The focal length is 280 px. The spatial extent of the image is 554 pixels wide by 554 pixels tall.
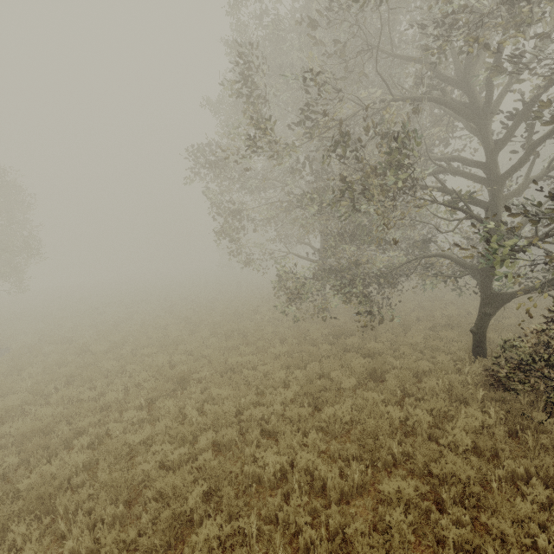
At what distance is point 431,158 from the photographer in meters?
9.39

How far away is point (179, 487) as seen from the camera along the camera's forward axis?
4.98 meters

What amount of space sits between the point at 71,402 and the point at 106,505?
5.65 meters

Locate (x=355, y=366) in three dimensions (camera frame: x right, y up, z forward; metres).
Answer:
(2.56, -2.93, 9.05)

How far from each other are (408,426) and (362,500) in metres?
2.60

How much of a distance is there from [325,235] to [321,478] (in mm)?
8446

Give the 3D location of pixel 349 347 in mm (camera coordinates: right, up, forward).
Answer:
(3033, -2961, 11625)

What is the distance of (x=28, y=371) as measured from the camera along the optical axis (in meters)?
10.9

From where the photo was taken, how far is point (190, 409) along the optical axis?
7527mm

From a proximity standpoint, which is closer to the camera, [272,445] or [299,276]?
[272,445]

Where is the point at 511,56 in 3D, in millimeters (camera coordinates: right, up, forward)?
(4620, 4346, 5465)

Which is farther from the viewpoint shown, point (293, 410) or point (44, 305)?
point (44, 305)

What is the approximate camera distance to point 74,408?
7953 mm

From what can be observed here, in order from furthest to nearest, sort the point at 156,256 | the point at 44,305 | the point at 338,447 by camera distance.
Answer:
the point at 156,256 > the point at 44,305 > the point at 338,447

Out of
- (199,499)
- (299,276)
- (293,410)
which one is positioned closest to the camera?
(199,499)

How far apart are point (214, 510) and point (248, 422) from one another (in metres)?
2.69

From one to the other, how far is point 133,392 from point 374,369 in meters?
7.76

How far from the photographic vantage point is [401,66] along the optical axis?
36.9ft

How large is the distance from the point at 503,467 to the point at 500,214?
6.83m

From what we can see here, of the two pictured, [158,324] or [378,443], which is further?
[158,324]

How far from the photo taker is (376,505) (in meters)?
4.95

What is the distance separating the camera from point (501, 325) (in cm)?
1189

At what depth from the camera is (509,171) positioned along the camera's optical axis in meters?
8.02
